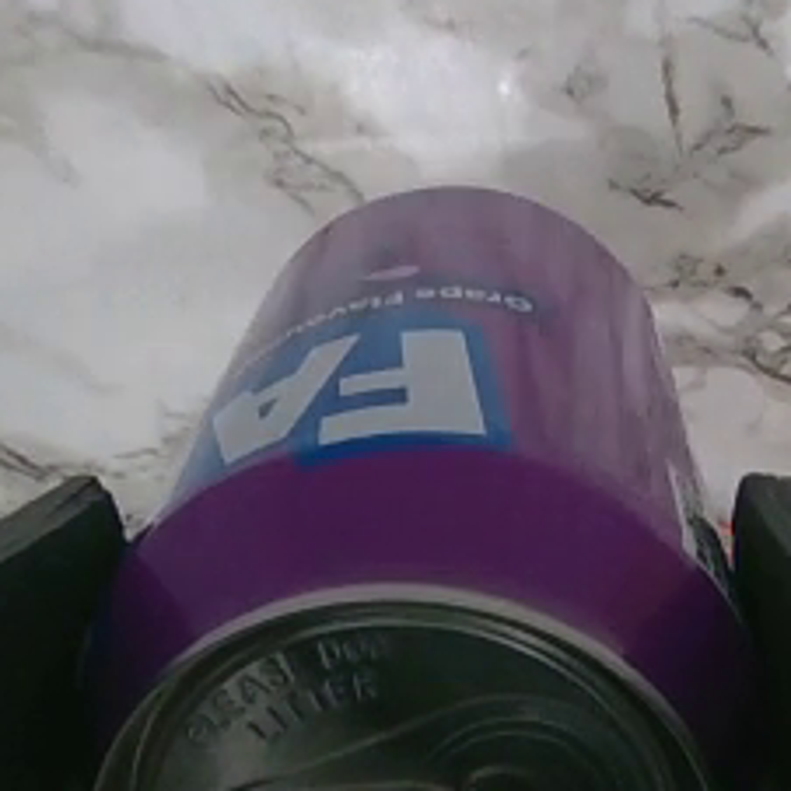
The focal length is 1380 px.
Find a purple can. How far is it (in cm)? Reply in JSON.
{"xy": [425, 670], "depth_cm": 10.4}
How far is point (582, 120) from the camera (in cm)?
30.3
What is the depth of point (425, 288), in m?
0.145
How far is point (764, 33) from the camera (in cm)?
29.6
